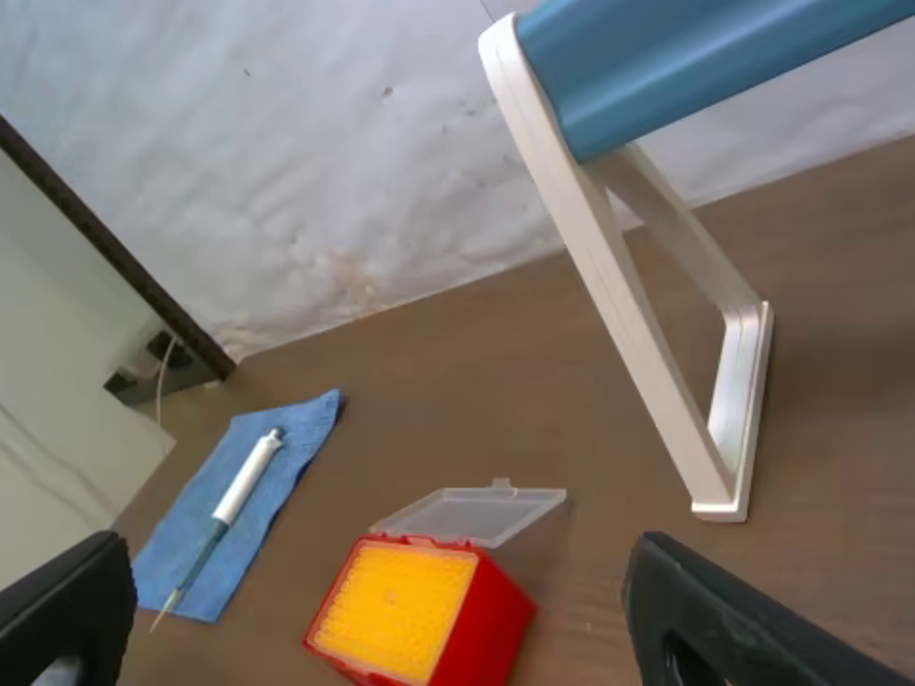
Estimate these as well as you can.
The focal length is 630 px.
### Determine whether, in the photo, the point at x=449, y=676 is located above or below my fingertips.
below

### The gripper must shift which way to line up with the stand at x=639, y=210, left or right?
right

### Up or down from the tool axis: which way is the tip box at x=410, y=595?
down

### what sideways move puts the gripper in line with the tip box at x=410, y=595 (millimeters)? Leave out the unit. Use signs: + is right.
+16

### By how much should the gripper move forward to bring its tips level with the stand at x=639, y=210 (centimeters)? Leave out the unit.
29.0

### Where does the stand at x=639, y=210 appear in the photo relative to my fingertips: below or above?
above

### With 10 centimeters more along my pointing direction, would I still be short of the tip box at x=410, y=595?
yes

